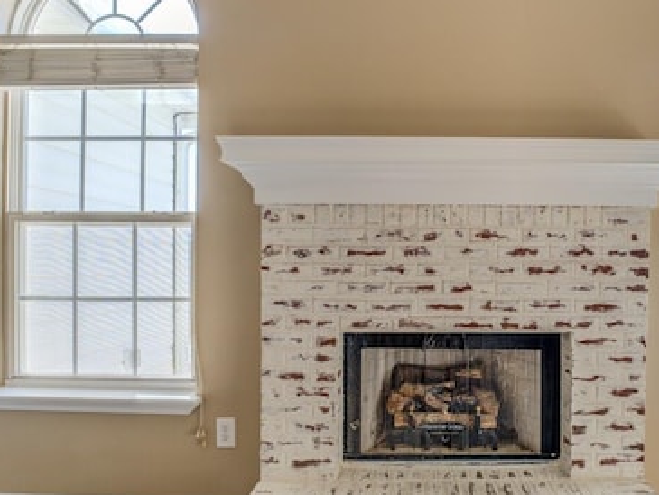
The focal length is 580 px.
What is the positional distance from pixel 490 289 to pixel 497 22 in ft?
3.83

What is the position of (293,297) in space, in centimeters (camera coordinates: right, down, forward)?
(-14, 21, 247)

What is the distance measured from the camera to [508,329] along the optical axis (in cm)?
235

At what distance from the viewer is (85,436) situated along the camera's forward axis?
8.93 feet

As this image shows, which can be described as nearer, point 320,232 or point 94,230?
point 320,232

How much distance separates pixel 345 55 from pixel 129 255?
1.35m

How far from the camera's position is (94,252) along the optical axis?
290 cm

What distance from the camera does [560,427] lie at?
2354mm

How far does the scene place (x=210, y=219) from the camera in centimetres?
268

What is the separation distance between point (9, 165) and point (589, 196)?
2.60 meters

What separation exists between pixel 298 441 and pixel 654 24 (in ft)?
7.76

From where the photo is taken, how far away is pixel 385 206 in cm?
242

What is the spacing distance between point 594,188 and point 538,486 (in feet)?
4.07

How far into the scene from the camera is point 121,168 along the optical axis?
2903 mm

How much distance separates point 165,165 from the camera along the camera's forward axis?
287 centimetres

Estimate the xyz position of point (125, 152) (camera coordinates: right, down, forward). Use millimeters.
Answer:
(-921, -430, 2901)

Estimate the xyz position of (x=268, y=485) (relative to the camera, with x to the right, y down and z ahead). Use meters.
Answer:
(-0.24, 0.97, 2.37)

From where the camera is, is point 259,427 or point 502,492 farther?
point 259,427

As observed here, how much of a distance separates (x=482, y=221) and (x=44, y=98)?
2118 millimetres

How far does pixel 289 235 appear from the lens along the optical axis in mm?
2479
